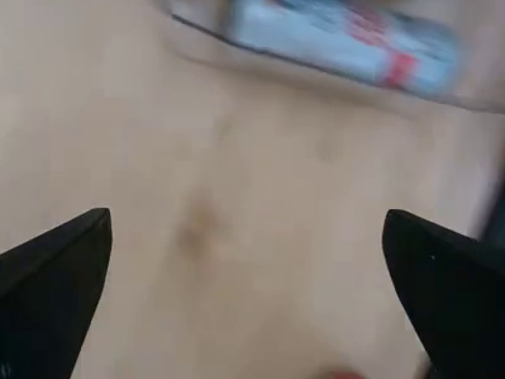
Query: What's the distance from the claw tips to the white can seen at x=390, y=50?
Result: Around 22.6 cm, I'd say.
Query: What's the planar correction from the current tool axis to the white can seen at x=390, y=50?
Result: You'd move 12.1 cm to the right and 3.0 cm up.
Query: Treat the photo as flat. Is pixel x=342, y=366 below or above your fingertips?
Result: In the photo, pixel x=342, y=366 is below the fingertips.
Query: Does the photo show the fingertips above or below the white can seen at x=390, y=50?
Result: In the photo, the fingertips are below the white can seen at x=390, y=50.
